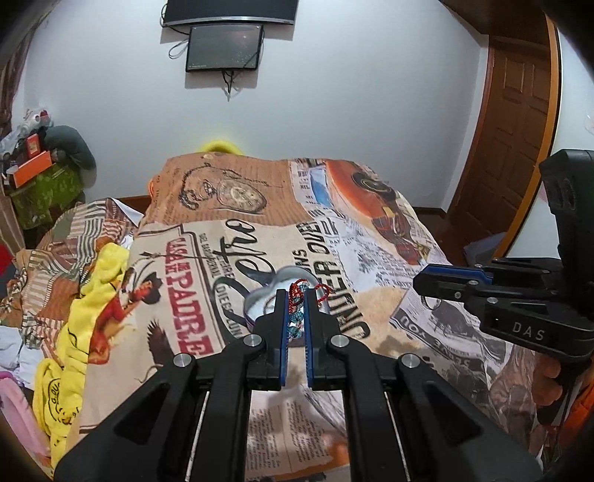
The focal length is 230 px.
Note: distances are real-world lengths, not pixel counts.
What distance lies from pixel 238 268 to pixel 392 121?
1.588 meters

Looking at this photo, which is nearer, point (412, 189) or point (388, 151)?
point (388, 151)

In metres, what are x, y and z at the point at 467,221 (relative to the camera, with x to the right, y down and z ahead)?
(1.567, -0.162, 1.681)

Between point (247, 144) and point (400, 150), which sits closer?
point (247, 144)

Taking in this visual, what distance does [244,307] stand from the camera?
0.801ft

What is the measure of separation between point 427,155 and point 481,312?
1975 millimetres

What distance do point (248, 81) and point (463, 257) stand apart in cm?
196.6

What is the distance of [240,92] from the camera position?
107.6 centimetres

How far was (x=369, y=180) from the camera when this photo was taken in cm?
74.0

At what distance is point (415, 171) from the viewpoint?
1.694 meters

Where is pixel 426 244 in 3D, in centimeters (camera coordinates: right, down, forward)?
(34.8, 1.4, 54.6)

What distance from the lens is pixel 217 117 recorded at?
113.2cm

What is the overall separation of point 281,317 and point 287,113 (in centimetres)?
137.5

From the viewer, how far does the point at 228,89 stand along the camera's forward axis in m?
1.048

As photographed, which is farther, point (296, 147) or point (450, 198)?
point (450, 198)

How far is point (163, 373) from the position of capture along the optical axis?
0.055 m

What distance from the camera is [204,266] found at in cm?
31.0

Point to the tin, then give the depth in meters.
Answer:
[260, 300], 0.263 meters
